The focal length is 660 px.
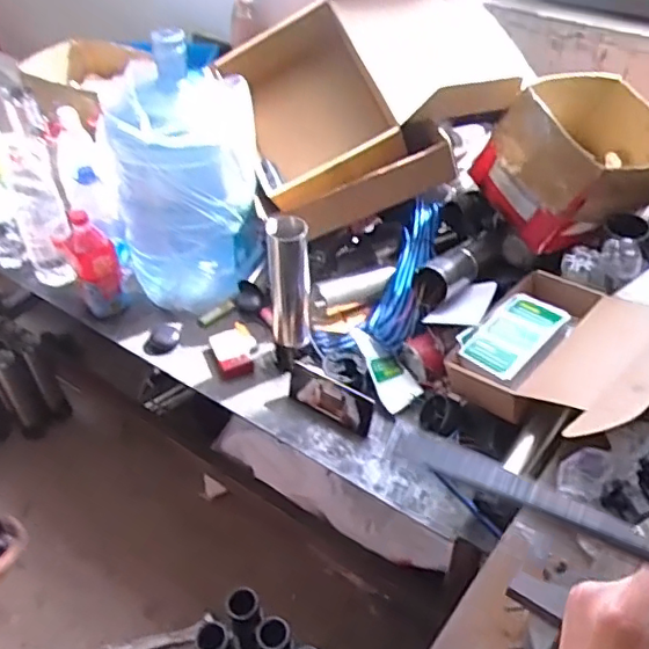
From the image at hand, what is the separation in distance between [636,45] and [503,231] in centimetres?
56.7

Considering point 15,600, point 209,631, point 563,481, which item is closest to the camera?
point 563,481

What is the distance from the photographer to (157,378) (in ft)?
6.532

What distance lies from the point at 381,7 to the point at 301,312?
0.725m

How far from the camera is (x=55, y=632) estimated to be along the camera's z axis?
153.0cm

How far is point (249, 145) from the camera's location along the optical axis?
126.2 centimetres

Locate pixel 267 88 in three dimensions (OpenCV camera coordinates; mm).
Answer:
(-124, -511, 1426)

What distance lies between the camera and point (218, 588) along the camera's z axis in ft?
5.316

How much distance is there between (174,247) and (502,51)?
816mm

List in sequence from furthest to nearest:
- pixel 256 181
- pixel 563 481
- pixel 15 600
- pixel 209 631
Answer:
pixel 15 600, pixel 256 181, pixel 209 631, pixel 563 481

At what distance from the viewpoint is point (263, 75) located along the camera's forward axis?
4.670 feet

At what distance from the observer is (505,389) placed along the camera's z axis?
3.339ft

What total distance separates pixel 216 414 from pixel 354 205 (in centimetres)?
77.9

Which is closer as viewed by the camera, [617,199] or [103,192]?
[617,199]

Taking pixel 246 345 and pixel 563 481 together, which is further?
pixel 246 345

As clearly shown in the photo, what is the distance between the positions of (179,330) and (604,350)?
754 millimetres

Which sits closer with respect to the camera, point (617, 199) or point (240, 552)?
point (617, 199)

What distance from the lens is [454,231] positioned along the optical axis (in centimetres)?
129.7

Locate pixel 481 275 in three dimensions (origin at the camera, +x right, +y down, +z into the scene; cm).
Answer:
(30.5, -9.6, 127.9)

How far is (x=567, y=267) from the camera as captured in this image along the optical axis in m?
1.123

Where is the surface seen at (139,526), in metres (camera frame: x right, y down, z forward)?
(-0.465, 0.508, 1.653)

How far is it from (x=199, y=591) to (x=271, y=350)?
727mm

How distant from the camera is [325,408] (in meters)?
1.122
